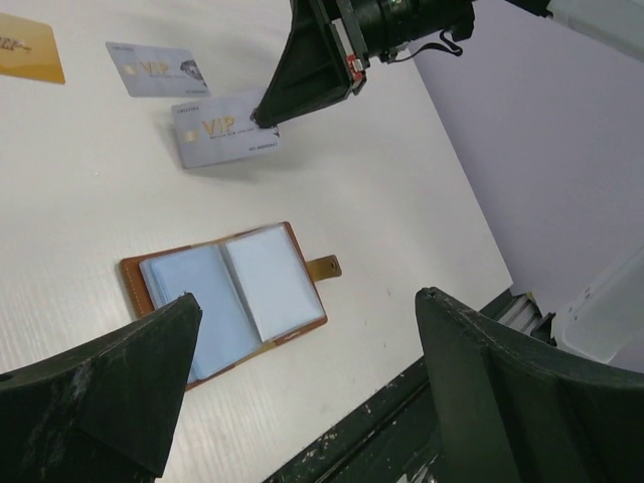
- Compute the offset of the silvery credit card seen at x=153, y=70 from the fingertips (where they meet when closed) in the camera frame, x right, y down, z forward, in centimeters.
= (-15.1, -18.1, 21.1)
